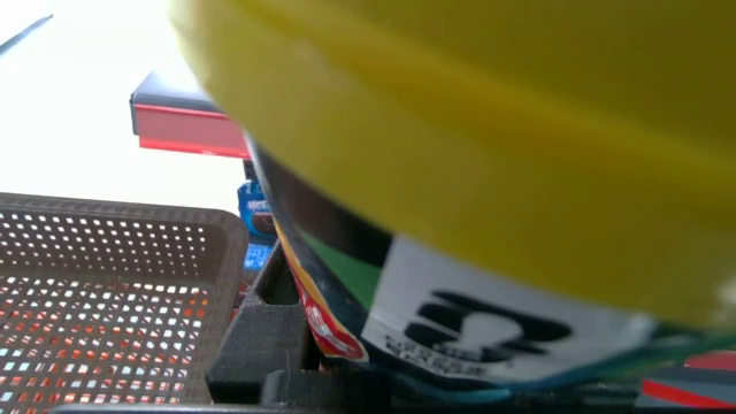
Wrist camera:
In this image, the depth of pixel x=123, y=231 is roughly 31.1 centimeters.
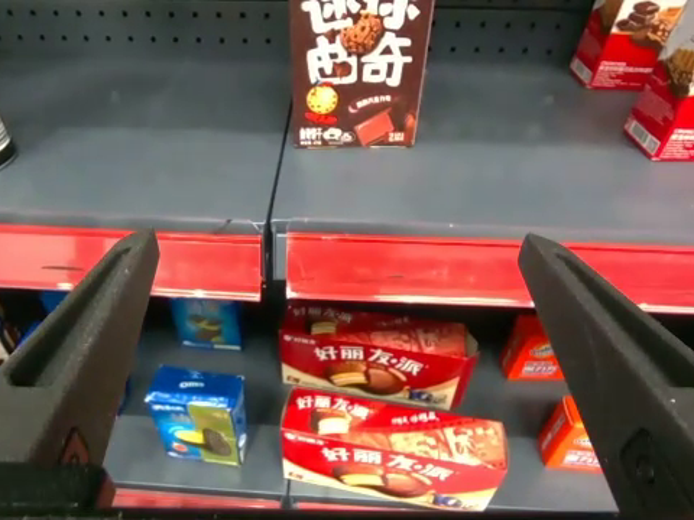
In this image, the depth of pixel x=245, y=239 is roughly 28.4 centimeters.
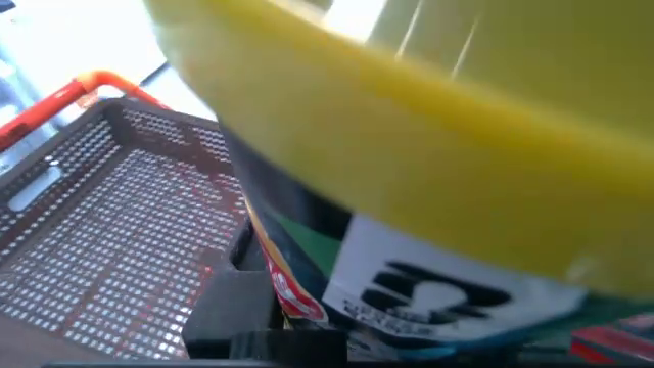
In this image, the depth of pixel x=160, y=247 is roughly 44.3 centimeters.
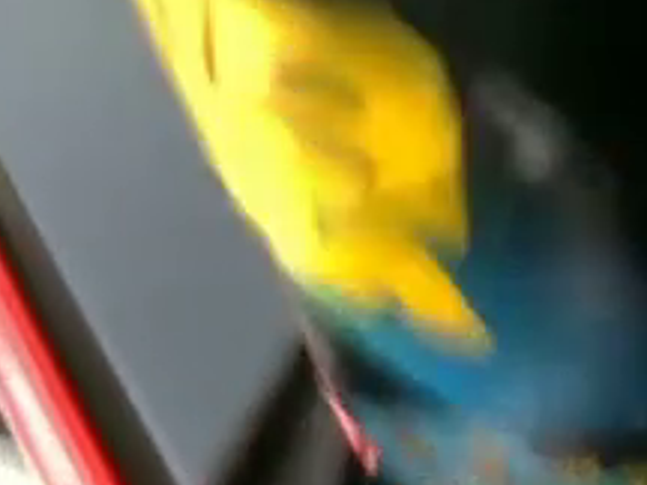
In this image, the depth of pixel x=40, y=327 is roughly 23.6 centimeters.
